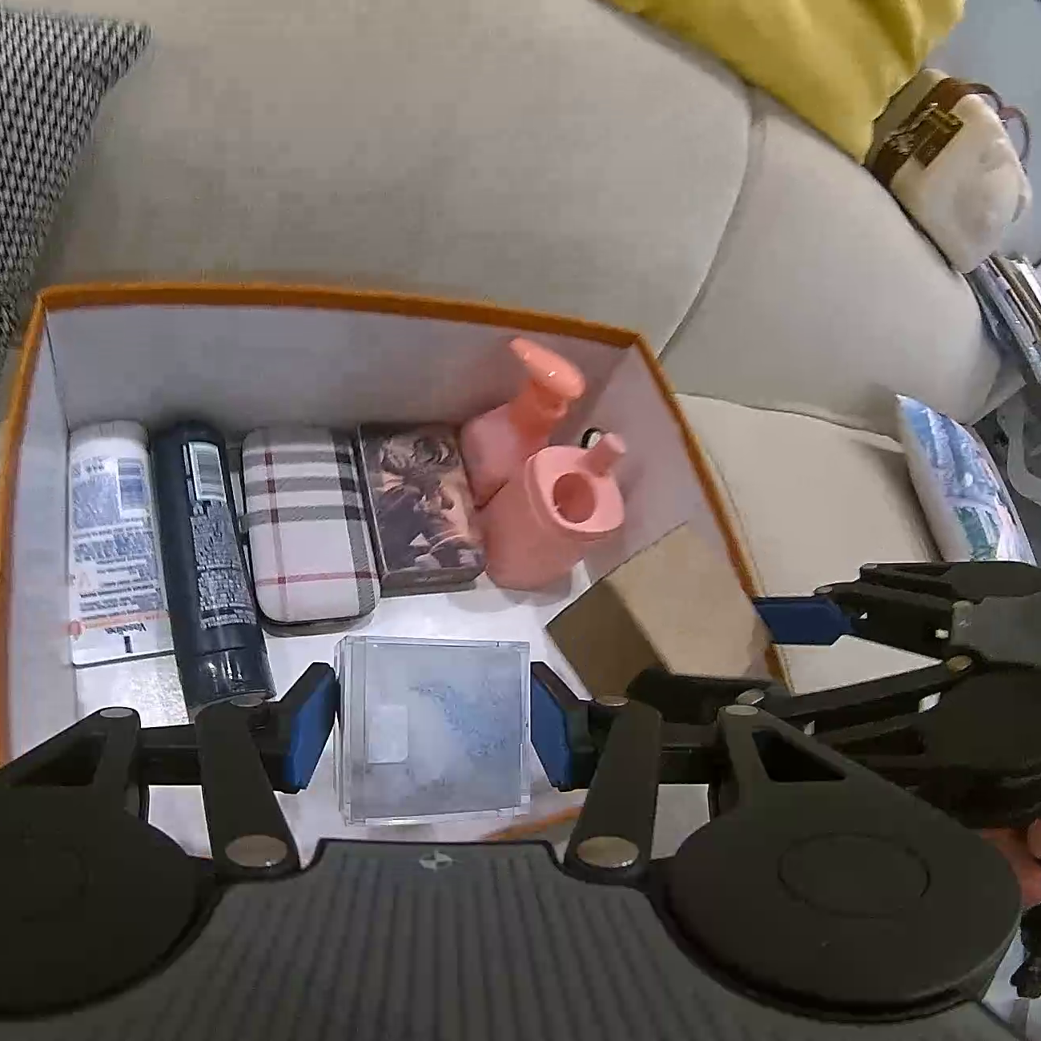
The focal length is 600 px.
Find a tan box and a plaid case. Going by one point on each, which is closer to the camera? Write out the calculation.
Tan box: pixel (673, 608), depth: about 17.5 cm
Plaid case: pixel (304, 511), depth: about 28.1 cm
Compare the depths: 17.5 < 28.1
Answer: tan box
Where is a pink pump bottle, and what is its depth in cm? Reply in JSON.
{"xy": [496, 442], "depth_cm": 30.9}
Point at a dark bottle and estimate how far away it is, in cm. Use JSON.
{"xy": [220, 649], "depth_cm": 22.9}
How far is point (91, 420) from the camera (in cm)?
24.8
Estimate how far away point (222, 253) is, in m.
0.316
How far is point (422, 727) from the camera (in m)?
0.128
